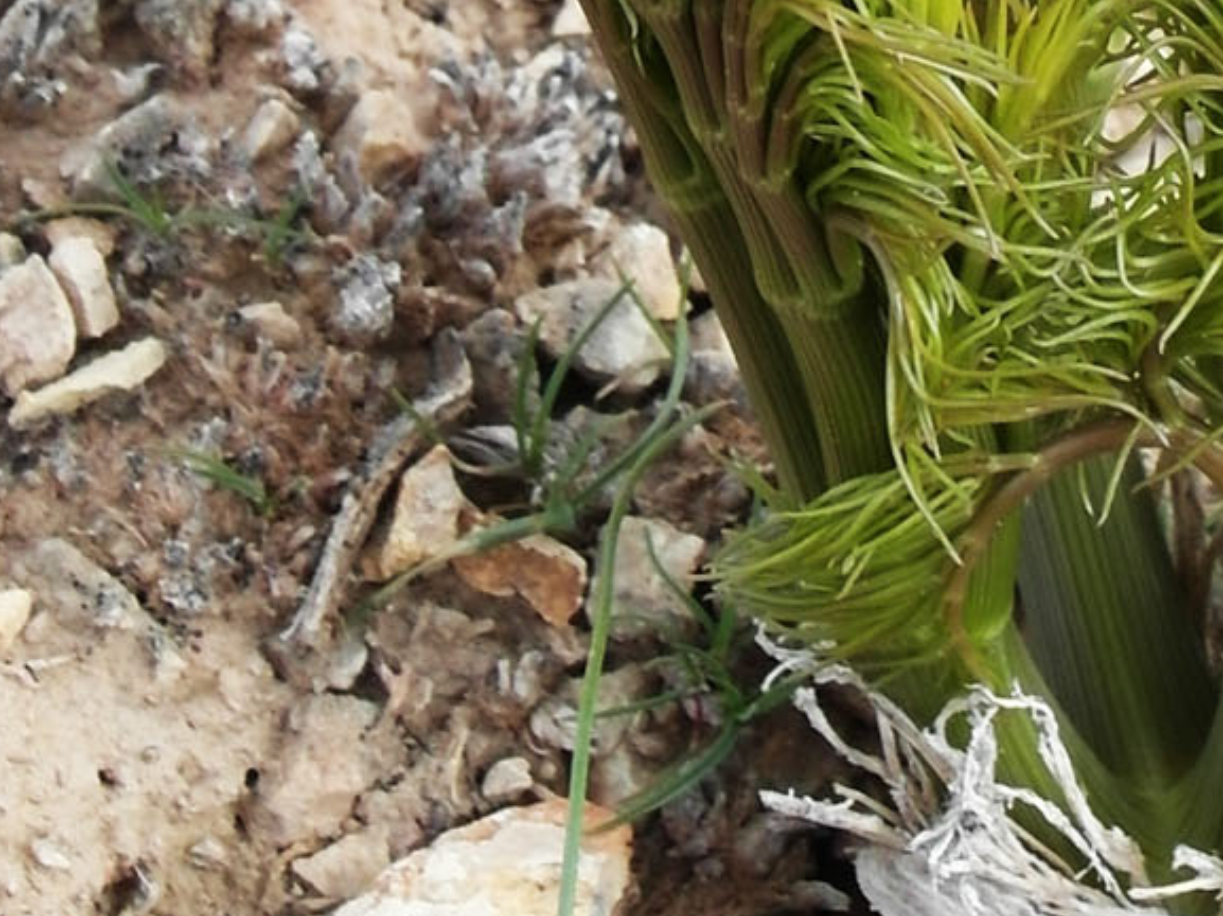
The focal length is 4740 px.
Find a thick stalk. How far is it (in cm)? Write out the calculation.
Pixel: (1113, 628)
Endpoints: (1065, 476), (1139, 830)
Apparent size = √((1139 − 1065)² + (830 − 476)²) = 362 px
Physical size ≈ 5.1 cm
Distance from the camera = focal length × physical size / apparent size = 4740 × 5.1 / 362 = 66.8 cm
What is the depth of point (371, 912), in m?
0.687
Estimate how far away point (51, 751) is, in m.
0.702
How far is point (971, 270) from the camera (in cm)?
59.2
